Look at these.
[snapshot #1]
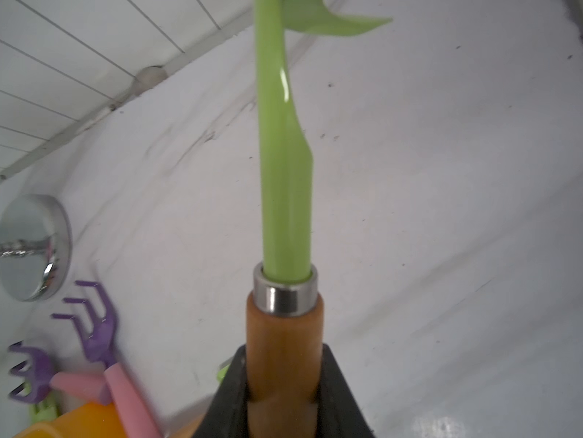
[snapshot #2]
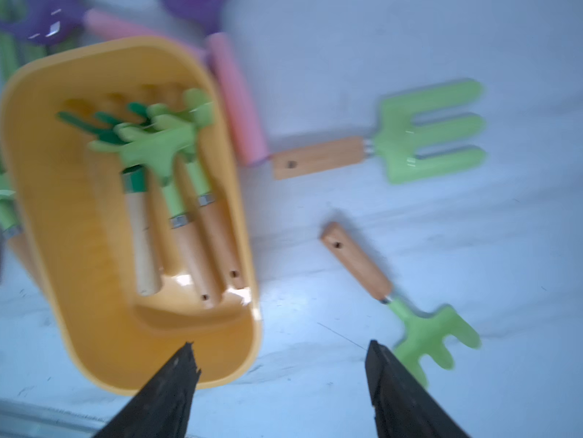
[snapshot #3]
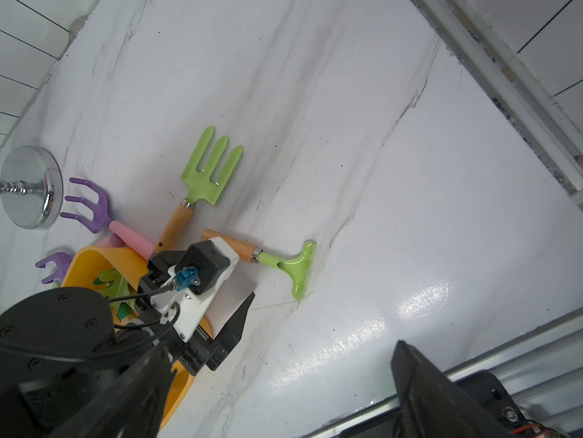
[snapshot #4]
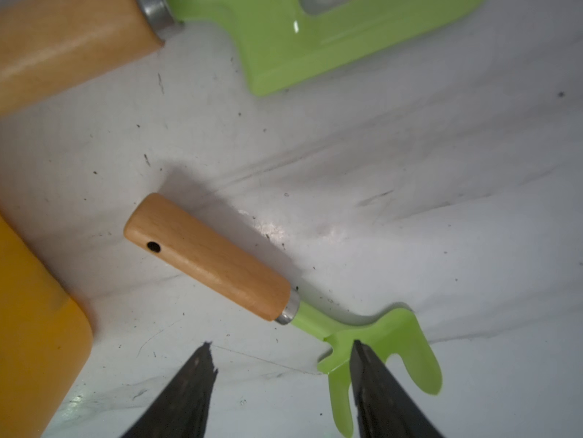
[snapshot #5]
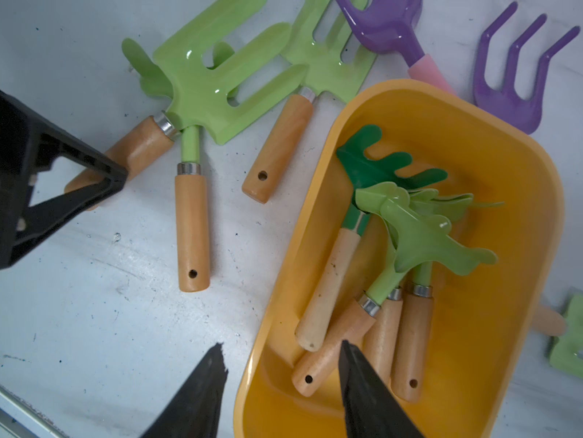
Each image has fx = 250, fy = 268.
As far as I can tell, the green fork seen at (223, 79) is 0.178 metres from the camera.
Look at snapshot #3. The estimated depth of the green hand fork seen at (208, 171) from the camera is 0.350 metres.
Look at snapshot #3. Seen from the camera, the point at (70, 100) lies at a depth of 0.428 metres.
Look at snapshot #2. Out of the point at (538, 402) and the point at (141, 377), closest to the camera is the point at (141, 377).
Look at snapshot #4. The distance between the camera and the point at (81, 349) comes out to 0.141 metres.
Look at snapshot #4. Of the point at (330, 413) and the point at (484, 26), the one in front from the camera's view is the point at (484, 26).
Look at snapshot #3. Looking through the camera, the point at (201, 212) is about 0.360 metres away.
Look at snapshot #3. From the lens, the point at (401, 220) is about 0.290 metres away.
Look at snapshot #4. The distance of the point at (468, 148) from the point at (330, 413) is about 0.203 metres.
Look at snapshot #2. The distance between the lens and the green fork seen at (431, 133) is 0.220 metres.
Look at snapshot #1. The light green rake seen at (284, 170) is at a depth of 0.057 metres.
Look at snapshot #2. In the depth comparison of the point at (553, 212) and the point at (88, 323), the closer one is the point at (88, 323).
